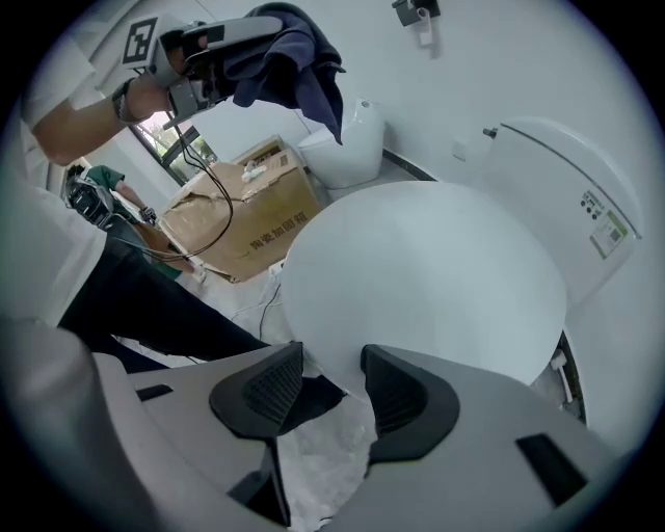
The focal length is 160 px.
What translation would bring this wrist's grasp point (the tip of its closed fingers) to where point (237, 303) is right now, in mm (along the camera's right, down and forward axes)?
(-622, 169, 790)

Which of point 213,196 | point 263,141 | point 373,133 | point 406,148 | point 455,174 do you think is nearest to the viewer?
point 213,196

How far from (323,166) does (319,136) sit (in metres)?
0.220

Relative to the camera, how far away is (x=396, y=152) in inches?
42.95

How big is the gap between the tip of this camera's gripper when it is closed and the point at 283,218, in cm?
76.4

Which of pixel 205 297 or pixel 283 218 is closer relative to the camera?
pixel 283 218

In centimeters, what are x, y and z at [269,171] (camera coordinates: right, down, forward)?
(-34.3, -50.8, 70.3)

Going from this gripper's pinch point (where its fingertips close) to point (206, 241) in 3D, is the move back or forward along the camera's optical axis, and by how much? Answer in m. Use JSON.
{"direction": "forward", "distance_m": 0.556}

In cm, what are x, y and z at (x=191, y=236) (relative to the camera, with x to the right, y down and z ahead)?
(-71.8, -16.5, 61.1)

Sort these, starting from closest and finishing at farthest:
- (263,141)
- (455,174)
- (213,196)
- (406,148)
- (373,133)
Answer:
(213,196) < (455,174) < (373,133) < (406,148) < (263,141)

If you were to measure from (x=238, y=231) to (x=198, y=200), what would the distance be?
0.243 meters

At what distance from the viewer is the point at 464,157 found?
540 millimetres

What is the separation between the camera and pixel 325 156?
0.946 metres

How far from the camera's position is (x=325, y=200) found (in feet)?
3.935

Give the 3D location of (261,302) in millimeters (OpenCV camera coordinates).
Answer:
(-424, 193, 836)

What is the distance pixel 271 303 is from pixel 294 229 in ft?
1.403

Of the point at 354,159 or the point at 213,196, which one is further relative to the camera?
the point at 354,159

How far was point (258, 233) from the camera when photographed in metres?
0.760

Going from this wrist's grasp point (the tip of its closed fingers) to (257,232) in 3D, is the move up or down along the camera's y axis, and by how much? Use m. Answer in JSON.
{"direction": "up", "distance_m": 0.246}

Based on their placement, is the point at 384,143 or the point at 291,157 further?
the point at 384,143

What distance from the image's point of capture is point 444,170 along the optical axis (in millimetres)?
731

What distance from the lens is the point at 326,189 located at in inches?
50.30

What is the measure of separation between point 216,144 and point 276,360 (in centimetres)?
192.0

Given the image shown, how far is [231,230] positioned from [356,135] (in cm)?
96.3

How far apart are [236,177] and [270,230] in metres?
0.421

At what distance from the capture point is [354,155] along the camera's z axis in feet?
3.112

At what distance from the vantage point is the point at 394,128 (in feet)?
3.038
